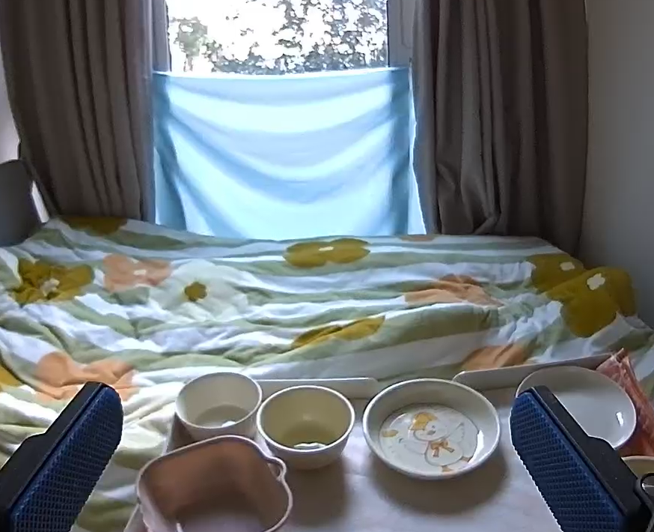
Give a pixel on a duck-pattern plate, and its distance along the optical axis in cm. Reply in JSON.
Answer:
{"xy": [432, 428], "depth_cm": 55.9}

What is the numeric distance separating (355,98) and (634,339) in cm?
115.7

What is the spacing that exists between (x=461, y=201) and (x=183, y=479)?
1.351 metres

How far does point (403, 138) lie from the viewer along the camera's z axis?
1.590 metres

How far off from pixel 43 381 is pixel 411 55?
57.00 inches

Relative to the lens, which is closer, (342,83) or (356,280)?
(356,280)

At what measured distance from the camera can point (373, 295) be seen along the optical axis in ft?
3.920

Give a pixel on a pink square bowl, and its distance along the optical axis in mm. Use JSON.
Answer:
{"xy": [211, 506], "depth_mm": 457}

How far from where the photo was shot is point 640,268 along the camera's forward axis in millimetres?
1141

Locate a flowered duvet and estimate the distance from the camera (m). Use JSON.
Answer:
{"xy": [260, 307], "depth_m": 1.154}

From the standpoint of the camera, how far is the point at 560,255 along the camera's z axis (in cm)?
132.8

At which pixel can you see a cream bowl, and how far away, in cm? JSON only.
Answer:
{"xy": [306, 425], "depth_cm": 56.2}

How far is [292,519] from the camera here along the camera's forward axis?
1.458 feet

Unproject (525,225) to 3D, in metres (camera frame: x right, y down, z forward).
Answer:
(0.706, -0.140, 1.533)

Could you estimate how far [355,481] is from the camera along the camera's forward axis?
494 mm

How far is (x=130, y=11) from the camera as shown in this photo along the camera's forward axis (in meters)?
1.156

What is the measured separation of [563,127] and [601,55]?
28.9 cm

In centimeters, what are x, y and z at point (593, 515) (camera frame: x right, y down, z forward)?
(5.2, 4.9, 6.9)

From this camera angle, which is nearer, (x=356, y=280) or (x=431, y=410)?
(x=431, y=410)

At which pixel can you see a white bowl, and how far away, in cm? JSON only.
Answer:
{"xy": [217, 406], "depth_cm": 60.1}

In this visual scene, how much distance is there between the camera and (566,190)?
4.724 ft

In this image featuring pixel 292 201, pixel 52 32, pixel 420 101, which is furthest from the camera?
pixel 292 201
